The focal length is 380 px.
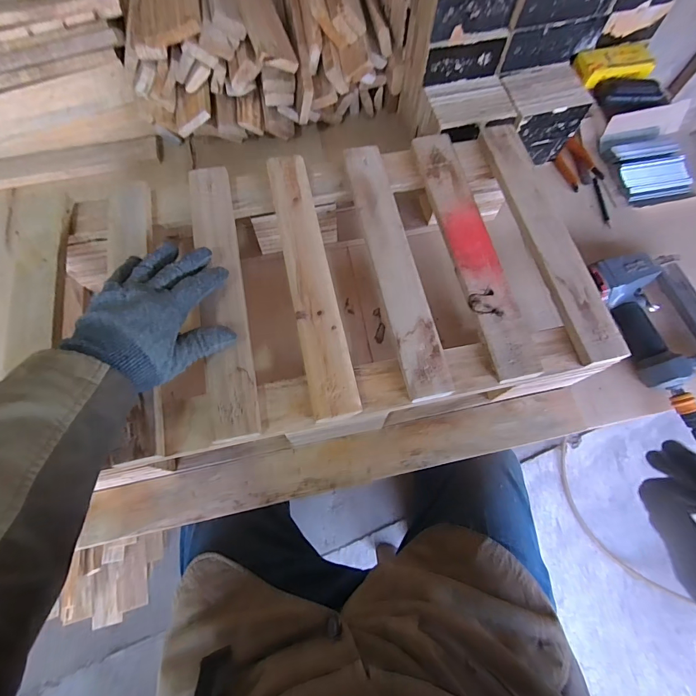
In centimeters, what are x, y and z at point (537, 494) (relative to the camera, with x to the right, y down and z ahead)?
(52.4, 40.7, 105.4)

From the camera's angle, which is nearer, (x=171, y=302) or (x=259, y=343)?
(x=171, y=302)

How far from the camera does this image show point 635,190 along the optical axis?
64.8cm

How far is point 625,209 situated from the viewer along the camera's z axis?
0.638 metres

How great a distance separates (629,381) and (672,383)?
51 millimetres

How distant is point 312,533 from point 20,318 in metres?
0.835

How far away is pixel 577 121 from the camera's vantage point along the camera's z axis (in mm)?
590

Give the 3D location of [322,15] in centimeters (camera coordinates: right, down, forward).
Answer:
(-3.7, -48.5, 55.4)

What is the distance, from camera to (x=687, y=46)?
1.065 meters

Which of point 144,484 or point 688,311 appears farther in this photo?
point 688,311

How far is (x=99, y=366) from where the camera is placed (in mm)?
302

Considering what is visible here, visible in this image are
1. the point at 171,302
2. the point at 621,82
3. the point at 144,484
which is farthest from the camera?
the point at 621,82

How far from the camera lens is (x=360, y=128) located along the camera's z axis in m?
0.703

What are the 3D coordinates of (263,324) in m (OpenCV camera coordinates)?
(-0.125, -0.035, 0.566)

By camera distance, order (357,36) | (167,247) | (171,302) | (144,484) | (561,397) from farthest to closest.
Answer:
(357,36)
(561,397)
(144,484)
(167,247)
(171,302)

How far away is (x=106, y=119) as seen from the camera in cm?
66.3

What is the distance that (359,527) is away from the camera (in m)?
1.016

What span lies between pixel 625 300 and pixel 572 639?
906 mm

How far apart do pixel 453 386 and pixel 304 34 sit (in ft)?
1.934

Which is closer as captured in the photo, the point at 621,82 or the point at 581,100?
the point at 581,100

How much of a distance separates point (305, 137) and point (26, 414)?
0.623 meters

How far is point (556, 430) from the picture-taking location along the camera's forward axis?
51.3cm

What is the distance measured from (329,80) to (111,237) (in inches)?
16.02
